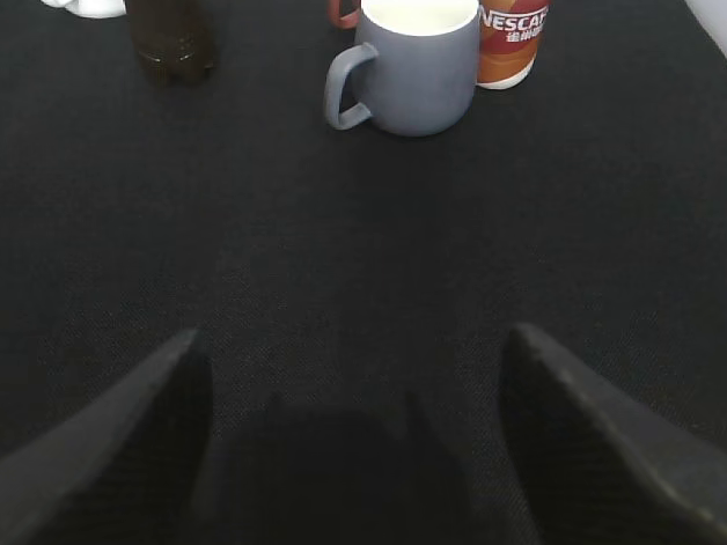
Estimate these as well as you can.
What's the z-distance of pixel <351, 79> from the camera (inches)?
14.8
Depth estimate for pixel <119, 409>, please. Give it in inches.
3.3
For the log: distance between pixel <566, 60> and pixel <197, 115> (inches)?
10.3
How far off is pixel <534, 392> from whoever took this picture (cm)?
10.1
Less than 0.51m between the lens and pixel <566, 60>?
yes
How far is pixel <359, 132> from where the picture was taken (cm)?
36.8
